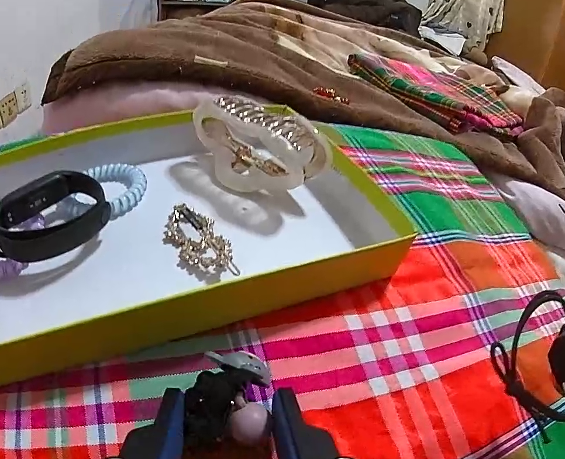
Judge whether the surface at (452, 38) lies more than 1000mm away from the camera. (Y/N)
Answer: Y.
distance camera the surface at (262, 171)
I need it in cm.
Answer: 22.0cm.
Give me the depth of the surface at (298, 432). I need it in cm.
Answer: 8.6cm.
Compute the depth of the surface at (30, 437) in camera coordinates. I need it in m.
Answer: 0.094m.
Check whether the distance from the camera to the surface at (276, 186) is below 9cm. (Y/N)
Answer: N.
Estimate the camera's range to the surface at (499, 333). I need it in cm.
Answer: 18.3cm.
